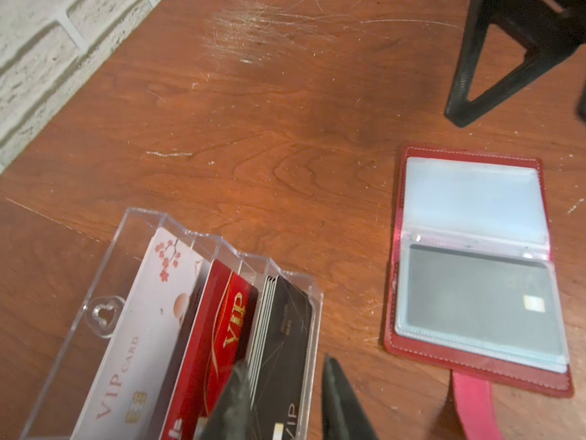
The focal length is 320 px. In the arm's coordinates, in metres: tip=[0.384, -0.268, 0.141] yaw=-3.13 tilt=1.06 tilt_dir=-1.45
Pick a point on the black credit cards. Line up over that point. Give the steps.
Black credit cards: pixel (286, 328)
Going straight down, the gripper lands at: (325, 398)
Error right in the picture ≈ -0.018 m
Error up in the picture ≈ 0.032 m
Picture right, in the arm's axes = (cos(yaw), sin(yaw)) = (cos(-3.13), sin(-3.13)) = (-1.000, -0.012)
Picture up, in the arm's axes = (-sin(yaw), cos(yaw)) = (0.012, -1.000)
Move = error right × picture right + error up × picture up = -0.018 × (-1.000, -0.012) + 0.032 × (0.012, -1.000) = (0.018, -0.032) m
New position = tip + move = (0.384, -0.268) + (0.018, -0.032) = (0.402, -0.300) m
Distance to move = √(0.018² + (-0.032)²) = 0.037 m
Lined up already (within 0.02 m)? 0.037 ≥ 0.02, so no
